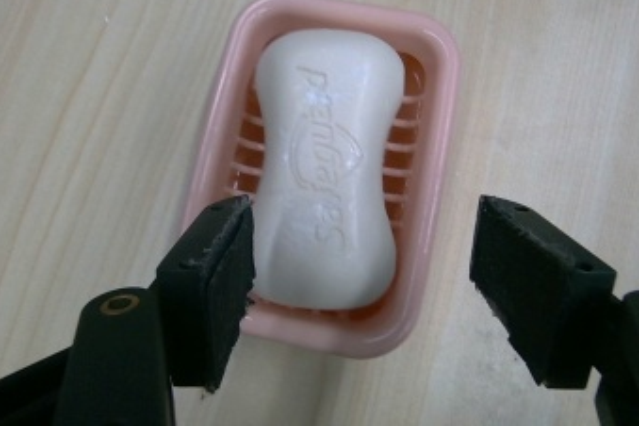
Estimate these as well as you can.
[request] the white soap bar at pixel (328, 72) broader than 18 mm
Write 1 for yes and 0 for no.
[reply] 1
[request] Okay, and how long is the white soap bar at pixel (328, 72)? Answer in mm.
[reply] A ruler laid along the white soap bar at pixel (328, 72) would read about 88 mm.
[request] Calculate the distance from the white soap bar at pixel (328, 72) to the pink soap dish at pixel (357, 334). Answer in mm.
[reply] The pink soap dish at pixel (357, 334) lies at a distance from the white soap bar at pixel (328, 72) of about 84 mm.
